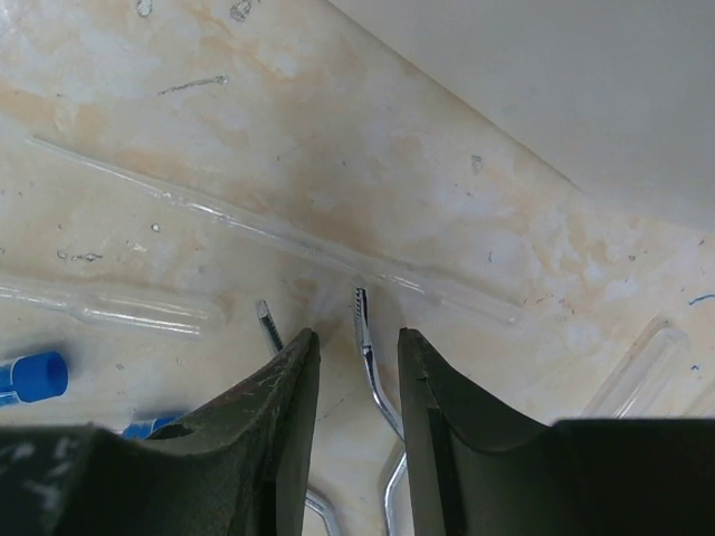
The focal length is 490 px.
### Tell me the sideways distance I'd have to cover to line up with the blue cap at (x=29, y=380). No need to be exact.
Looks like 9 centimeters left.

